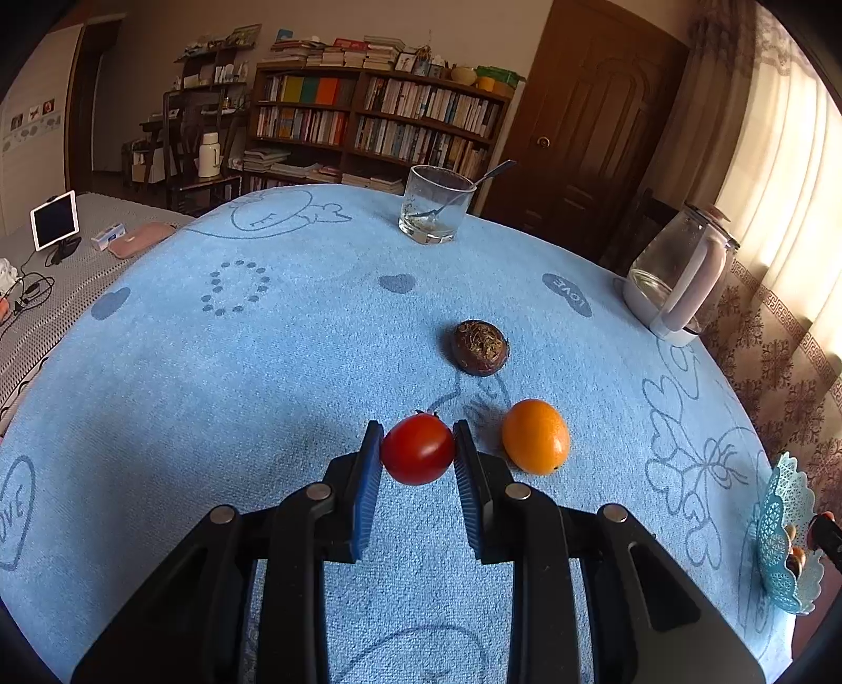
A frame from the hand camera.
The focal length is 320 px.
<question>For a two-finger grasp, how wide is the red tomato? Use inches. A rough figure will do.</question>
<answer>1</answer>
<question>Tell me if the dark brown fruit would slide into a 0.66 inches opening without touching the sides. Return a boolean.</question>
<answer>False</answer>
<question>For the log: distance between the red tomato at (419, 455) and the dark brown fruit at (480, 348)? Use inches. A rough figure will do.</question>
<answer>4</answer>
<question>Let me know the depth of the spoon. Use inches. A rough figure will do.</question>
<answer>11</answer>
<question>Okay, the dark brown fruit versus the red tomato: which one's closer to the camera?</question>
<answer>red tomato</answer>
